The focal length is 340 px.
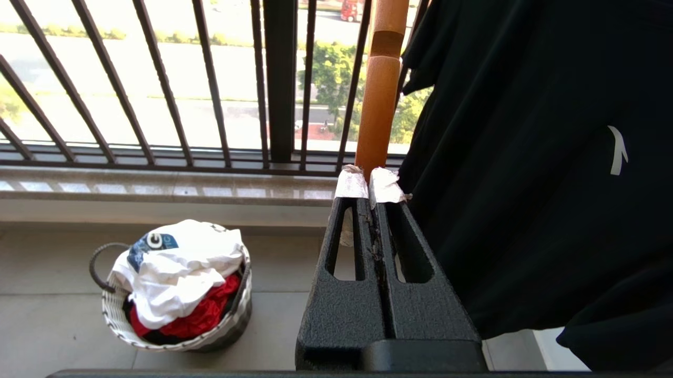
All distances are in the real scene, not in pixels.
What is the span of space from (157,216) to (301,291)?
631mm

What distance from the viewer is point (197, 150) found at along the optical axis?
125.5 cm

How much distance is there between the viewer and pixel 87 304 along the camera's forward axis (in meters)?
1.241

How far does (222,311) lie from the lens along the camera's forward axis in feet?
3.060

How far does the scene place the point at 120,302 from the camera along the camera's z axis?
3.122ft

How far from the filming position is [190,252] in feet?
2.962

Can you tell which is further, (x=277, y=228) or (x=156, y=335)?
(x=277, y=228)

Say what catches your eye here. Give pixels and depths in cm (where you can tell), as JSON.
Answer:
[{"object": "laundry basket", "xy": [173, 344]}, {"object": "wooden hanger", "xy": [378, 105]}, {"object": "red garment", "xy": [200, 315], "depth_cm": 88.2}]

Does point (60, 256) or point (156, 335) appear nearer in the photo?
point (156, 335)

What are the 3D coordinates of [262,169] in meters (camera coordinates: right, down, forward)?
(-0.270, -0.084, 1.227)

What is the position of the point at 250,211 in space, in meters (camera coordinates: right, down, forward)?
(-0.331, 0.072, 1.301)

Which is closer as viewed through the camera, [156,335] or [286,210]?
[156,335]

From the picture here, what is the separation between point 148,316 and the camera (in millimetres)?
858

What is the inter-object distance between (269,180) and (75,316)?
0.844 metres

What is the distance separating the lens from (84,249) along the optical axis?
53.32 inches

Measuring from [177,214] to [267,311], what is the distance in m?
0.508

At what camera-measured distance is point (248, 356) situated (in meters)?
1.198

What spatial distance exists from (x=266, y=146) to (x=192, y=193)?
328mm
